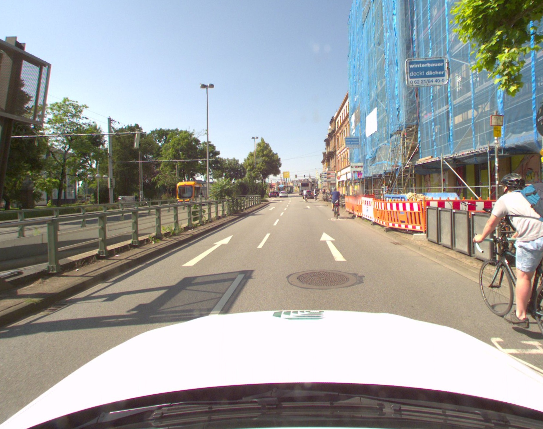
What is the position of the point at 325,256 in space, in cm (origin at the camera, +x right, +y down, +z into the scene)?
(130, 96, 748)

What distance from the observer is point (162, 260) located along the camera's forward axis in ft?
26.0

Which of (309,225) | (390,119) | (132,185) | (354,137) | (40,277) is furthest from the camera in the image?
(132,185)

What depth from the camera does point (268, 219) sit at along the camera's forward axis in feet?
61.7

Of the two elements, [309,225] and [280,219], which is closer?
[309,225]

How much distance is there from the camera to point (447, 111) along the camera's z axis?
12158mm

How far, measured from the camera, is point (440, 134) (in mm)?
12781

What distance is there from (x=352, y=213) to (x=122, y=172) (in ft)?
118

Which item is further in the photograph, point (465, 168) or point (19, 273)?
point (465, 168)

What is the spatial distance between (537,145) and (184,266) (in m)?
8.82

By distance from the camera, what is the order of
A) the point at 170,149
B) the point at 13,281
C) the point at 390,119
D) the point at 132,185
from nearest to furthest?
the point at 13,281 < the point at 390,119 < the point at 132,185 < the point at 170,149

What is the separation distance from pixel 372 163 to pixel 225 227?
15.0m

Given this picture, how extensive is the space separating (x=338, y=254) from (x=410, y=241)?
8.81 feet

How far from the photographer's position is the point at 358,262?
678 centimetres

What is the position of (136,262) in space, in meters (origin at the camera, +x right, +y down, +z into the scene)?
(-3.19, 1.10, 7.89)

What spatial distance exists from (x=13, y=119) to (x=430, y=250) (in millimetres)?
8798

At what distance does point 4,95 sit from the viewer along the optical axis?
17.3 ft

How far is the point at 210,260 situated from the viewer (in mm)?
7641

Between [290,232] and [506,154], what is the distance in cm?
763

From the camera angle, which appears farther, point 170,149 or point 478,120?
point 170,149

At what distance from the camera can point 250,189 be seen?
4502 cm

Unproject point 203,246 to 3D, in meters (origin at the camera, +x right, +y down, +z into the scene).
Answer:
(-2.03, 0.92, 9.84)

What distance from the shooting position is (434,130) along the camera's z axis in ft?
43.5
